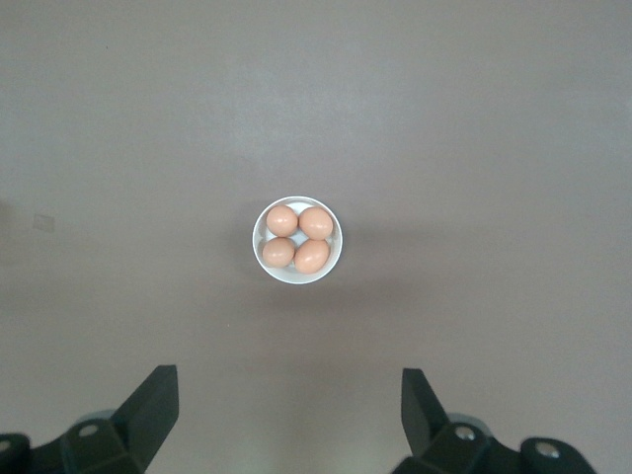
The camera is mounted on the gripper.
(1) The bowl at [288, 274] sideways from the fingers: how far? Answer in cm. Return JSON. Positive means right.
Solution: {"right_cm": -2.7}
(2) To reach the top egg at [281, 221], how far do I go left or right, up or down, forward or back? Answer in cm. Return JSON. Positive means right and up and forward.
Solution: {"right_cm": -3.4, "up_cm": 4.2, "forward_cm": 34.3}
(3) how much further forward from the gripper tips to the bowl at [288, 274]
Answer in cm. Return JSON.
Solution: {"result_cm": 36.3}
